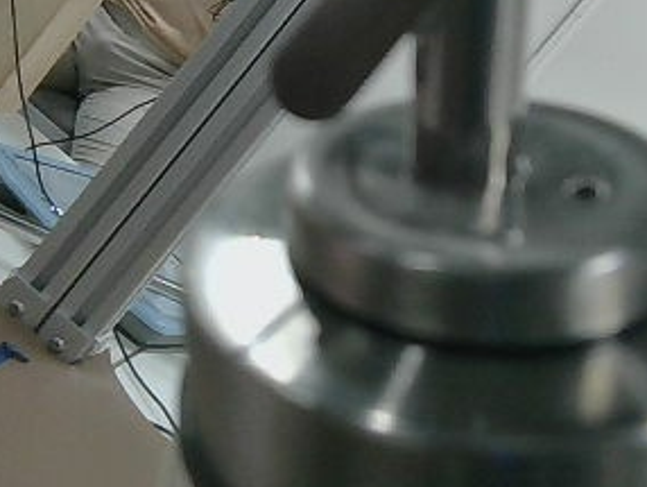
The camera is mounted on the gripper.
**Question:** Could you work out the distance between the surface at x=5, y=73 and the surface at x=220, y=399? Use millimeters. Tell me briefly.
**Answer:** The 3D distance between the surface at x=5, y=73 and the surface at x=220, y=399 comes to 1181 millimetres.

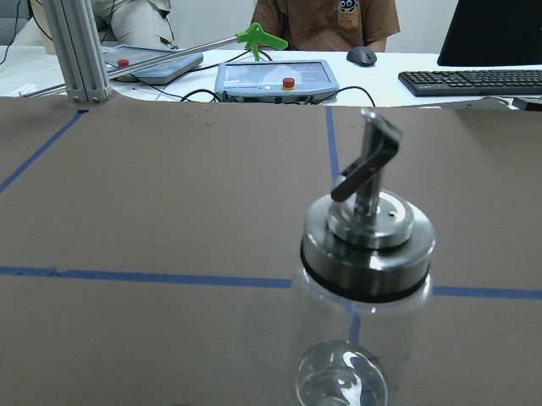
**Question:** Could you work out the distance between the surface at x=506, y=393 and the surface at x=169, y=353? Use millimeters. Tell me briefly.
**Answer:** The 3D distance between the surface at x=506, y=393 and the surface at x=169, y=353 comes to 240 millimetres.

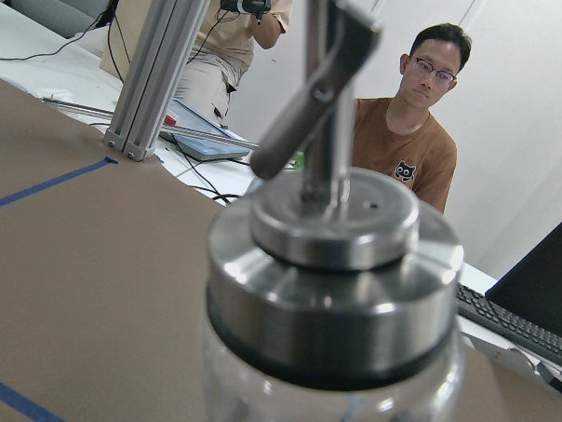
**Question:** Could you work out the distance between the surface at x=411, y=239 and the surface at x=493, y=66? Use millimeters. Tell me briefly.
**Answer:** The 3D distance between the surface at x=411, y=239 and the surface at x=493, y=66 comes to 2383 millimetres.

